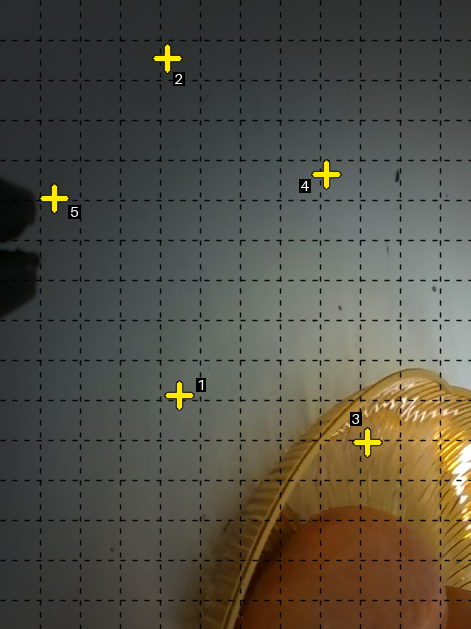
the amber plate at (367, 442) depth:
391 mm
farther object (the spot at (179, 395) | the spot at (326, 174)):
The spot at (326, 174)
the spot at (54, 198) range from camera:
274 mm
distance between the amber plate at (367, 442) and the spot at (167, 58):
182 mm
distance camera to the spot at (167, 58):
308 mm
